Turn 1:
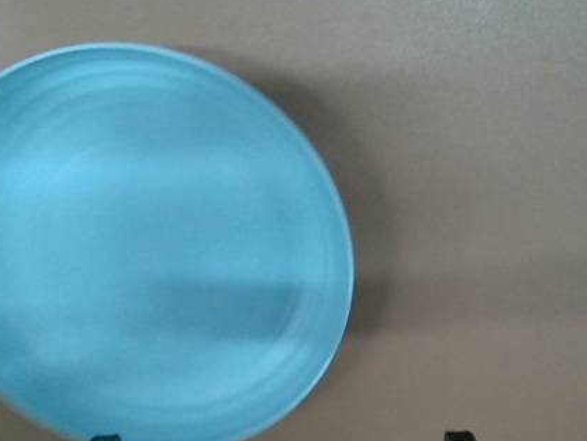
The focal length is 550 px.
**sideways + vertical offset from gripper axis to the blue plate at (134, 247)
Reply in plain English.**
8.2 cm left and 4.4 cm up.

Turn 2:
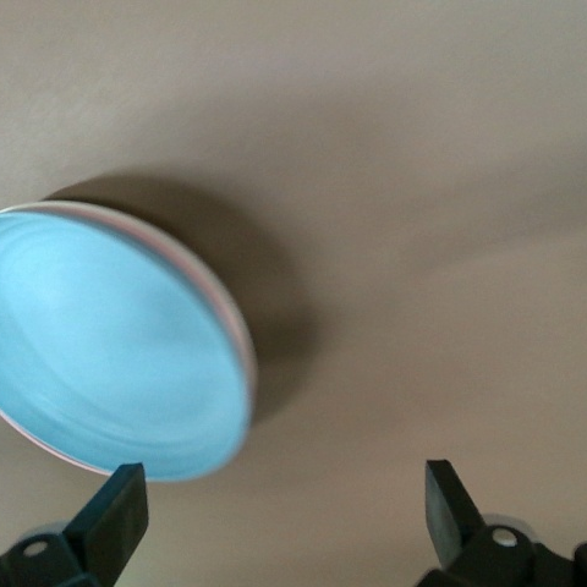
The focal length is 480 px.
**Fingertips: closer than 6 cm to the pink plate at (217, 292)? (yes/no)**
No

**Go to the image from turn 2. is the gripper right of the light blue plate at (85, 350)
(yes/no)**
Yes

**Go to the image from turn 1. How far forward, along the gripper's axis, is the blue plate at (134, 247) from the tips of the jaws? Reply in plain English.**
11.5 cm more.

